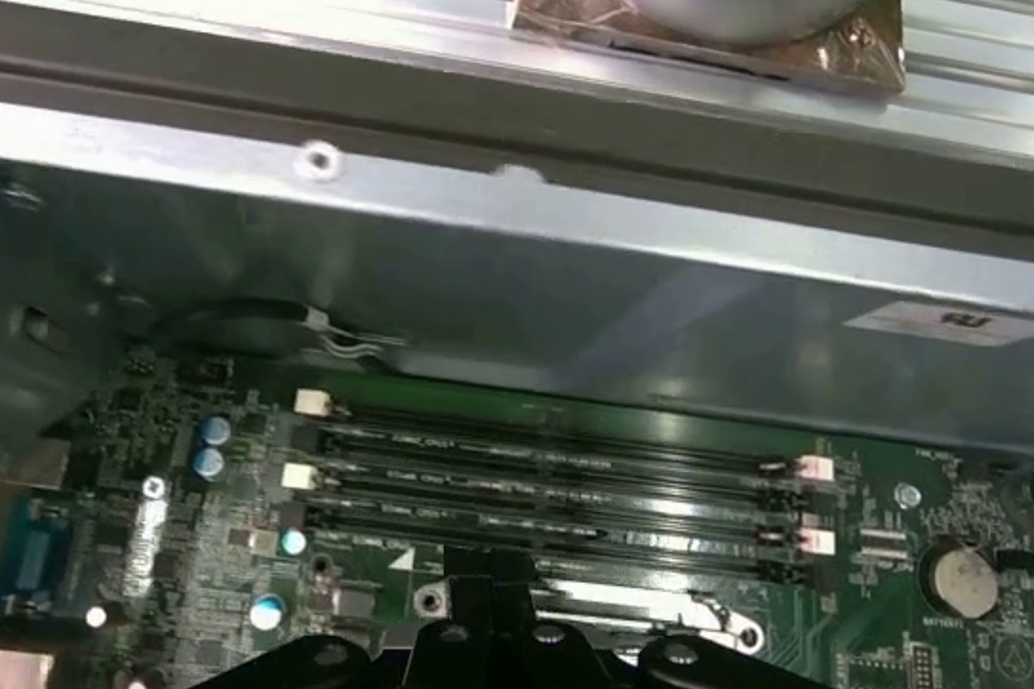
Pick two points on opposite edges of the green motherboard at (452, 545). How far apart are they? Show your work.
True size ≈ 29.8 cm
Opposite edges: (42, 545), (1029, 547)
Size in the image = √((1029 − 42)² + (547 − 545)²) = 987 px
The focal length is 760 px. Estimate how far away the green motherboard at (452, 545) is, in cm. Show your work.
Depth = focal length × true size / size in the image = 760 × 29.8 / 987 = 22.9 cm
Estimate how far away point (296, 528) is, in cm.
20.9
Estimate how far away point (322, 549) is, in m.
0.217
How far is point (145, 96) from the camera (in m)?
0.086
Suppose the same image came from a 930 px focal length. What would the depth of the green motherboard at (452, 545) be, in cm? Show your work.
Depth = focal length × true size / size in the image = 930 × 29.8 / 987 = 28.1 cm
